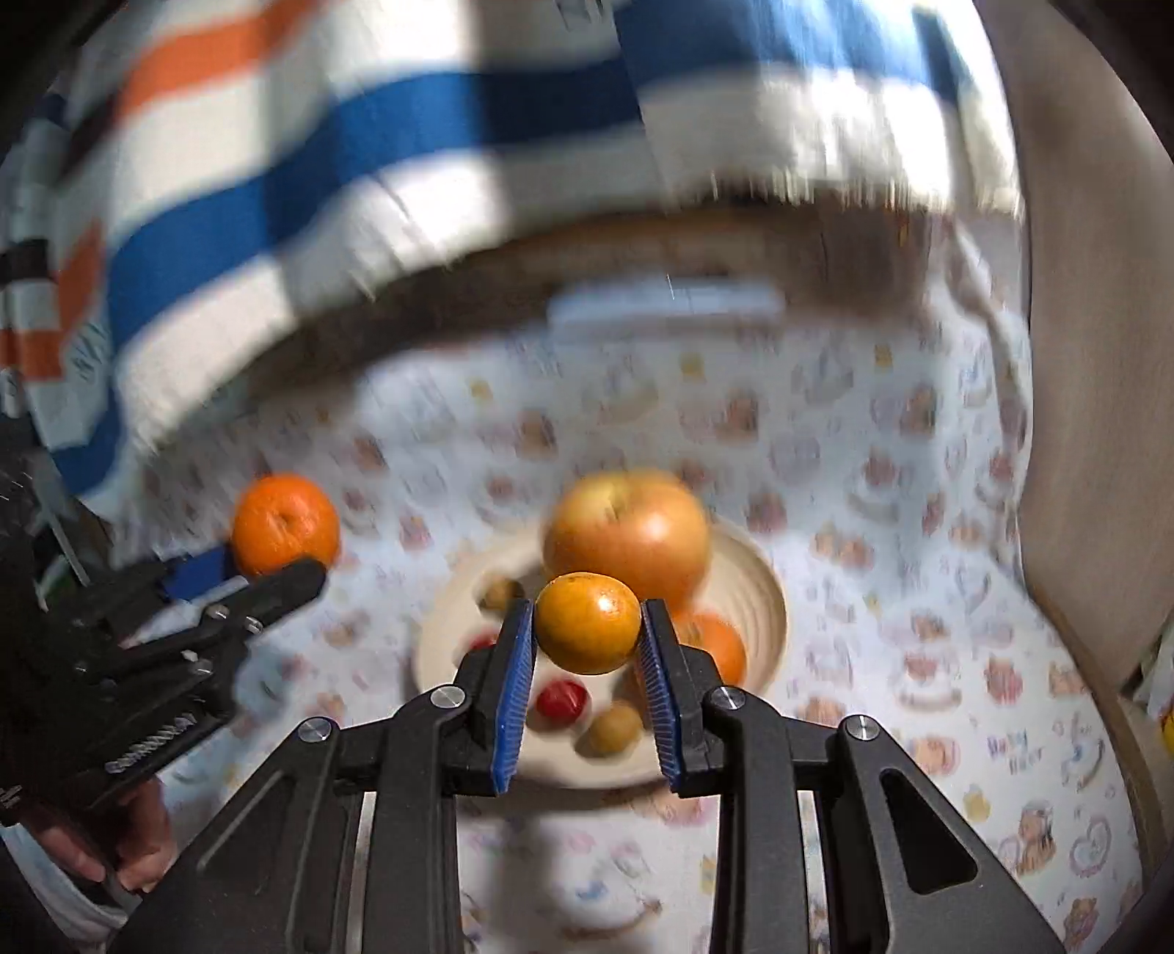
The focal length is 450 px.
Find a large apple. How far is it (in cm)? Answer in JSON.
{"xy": [637, 528], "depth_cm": 19.7}
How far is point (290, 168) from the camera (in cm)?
17.8
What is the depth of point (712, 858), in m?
0.130
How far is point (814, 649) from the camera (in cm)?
20.7
